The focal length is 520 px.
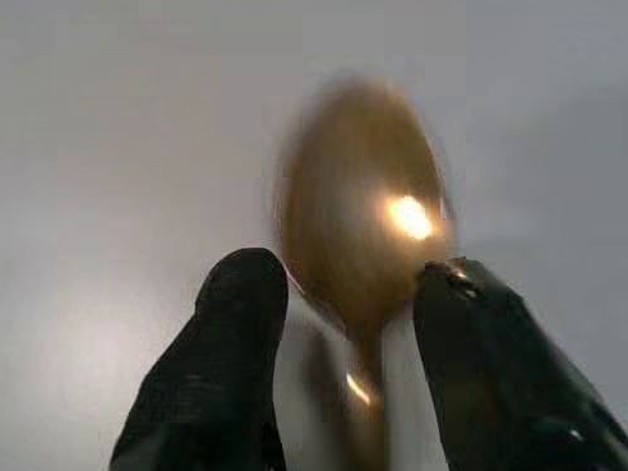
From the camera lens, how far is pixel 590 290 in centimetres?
12.5

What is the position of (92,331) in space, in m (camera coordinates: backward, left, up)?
(-0.125, 0.054, -0.023)

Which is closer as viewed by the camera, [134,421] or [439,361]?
[134,421]

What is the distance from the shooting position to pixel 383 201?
0.118 meters

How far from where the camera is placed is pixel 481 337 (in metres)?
0.070

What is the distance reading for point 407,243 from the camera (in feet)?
0.391

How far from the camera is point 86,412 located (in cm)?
11.5

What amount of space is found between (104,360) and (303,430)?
0.050m

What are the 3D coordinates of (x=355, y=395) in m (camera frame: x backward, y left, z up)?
(-0.111, -0.009, -0.034)

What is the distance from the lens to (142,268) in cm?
13.2

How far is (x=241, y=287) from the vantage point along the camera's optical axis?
0.270 ft

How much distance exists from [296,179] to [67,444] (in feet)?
0.261

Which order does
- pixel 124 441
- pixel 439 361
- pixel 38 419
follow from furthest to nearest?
1. pixel 38 419
2. pixel 439 361
3. pixel 124 441

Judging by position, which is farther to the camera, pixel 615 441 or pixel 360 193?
pixel 360 193

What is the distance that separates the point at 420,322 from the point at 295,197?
0.049m

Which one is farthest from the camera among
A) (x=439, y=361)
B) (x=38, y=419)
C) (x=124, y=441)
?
(x=38, y=419)

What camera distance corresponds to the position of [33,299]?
131mm

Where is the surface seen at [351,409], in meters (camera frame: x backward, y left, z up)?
(-0.112, -0.008, -0.038)

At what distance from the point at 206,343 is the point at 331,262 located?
5.3 cm

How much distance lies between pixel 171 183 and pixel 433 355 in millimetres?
90

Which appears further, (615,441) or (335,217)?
(335,217)

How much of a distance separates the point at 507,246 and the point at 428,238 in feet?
0.062

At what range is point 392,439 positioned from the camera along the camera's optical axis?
0.103 metres
